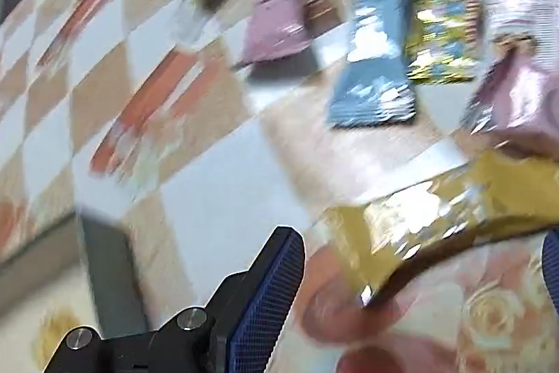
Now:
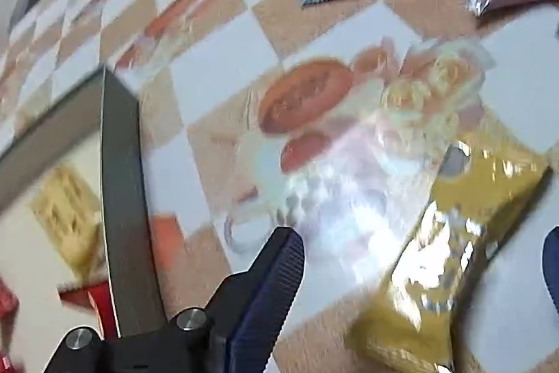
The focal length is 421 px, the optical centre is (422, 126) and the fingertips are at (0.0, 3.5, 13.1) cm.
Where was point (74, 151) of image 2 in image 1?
[61, 283]
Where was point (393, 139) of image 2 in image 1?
[478, 369]
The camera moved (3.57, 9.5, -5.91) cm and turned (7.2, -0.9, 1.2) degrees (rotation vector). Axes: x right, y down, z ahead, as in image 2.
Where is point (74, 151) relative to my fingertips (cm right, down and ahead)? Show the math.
Match in image 1: (61, 283)
Lens distortion: too large to triangulate
Depth by eye ≈ 21.0 cm
Right of the camera ≈ -23.2 cm
Down from the camera ≈ 1.7 cm
From the fingertips = (right, down, depth) − fingertips = (-23.2, 1.7, 21.0) − (0.0, 3.5, 13.1) = (-23.2, -1.8, 7.9) cm
Between the fingers? no
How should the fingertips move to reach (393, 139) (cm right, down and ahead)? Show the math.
Match in image 1: (478, 369)
Lens distortion: too large to triangulate
Depth by eye ≈ 17.6 cm
Right of the camera = (x − centre x) × depth ÷ focal length = (393 − 422) × 17.6 ÷ 421 = -1.2 cm
Down from the camera = (y − centre y) × depth ÷ focal length = (139 − 126) × 17.6 ÷ 421 = 0.5 cm
From the fingertips = (right, down, depth) − fingertips = (-1.2, 0.5, 17.6) − (0.0, 3.5, 13.1) = (-1.2, -3.0, 4.5) cm
Between the fingers? no
